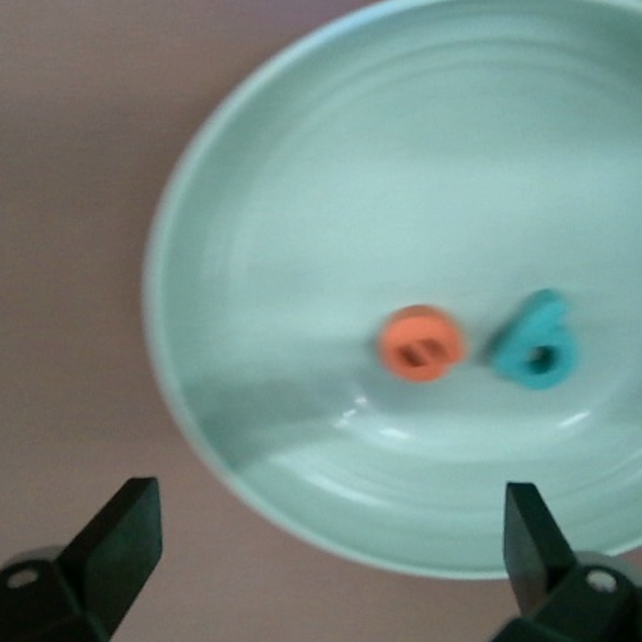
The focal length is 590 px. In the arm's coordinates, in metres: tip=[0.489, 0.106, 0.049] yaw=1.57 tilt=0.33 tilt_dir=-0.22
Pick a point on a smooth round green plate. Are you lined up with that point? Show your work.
Smooth round green plate: pixel (468, 149)
Going straight down, the gripper lands at: (353, 395)
Offset right in the picture ≈ 0.035 m
Offset up in the picture ≈ 0.087 m
Picture right, in the arm's axes = (cos(yaw), sin(yaw)) = (cos(1.57), sin(1.57)) = (0.001, 1.000)
Picture up, in the arm's axes = (-sin(yaw), cos(yaw)) = (-1.000, 0.001)
Move = offset right × picture right + offset up × picture up = 0.035 × (0.001, 1.000) + 0.087 × (-1.000, 0.001) = (-0.087, 0.035) m
Goal = tip + move = (0.489, 0.106) + (-0.087, 0.035) = (0.402, 0.141) m
Distance to move = √((-0.087)² + 0.035²) = 0.094 m
Lined up (within 0.02 m)? 0.094 ≥ 0.02, so no
